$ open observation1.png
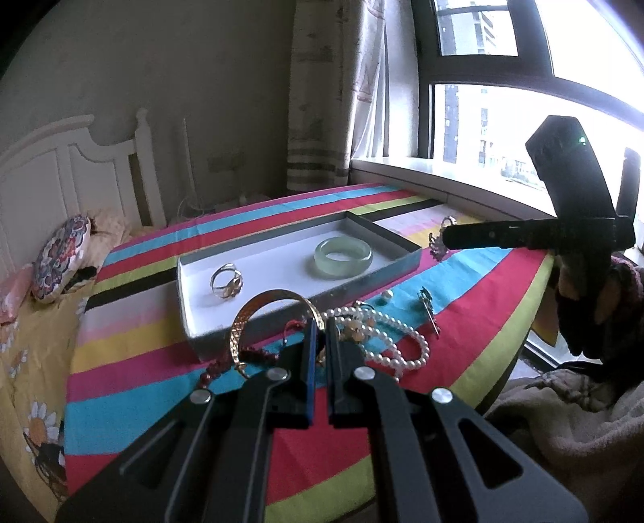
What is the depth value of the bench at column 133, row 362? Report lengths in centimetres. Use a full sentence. The camera depth at the bench at column 133, row 362 is 19.2 cm.
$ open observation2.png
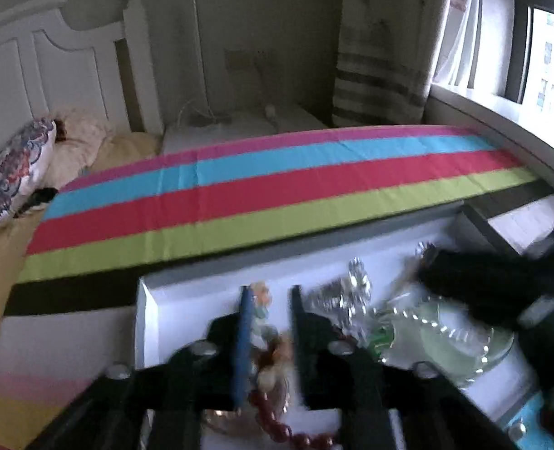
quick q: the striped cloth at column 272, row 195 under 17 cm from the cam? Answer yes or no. No
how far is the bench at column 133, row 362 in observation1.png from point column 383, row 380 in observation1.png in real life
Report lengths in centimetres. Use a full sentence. Measured point to point, point column 383, row 380 in observation1.png and the bench at column 133, row 362 in observation1.png are 25.9 cm apart.
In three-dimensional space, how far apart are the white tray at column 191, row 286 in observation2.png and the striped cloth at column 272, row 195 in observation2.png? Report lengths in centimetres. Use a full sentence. The vector from the white tray at column 191, row 286 in observation2.png to the striped cloth at column 272, row 195 in observation2.png has a length of 14.5 cm.
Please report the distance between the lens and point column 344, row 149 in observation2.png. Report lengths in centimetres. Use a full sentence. The camera depth at point column 344, row 149 in observation2.png is 38.4 cm.
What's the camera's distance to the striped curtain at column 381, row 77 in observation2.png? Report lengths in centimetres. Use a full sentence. The z-distance from the camera to the striped curtain at column 381, row 77 in observation2.png is 70.4 cm.
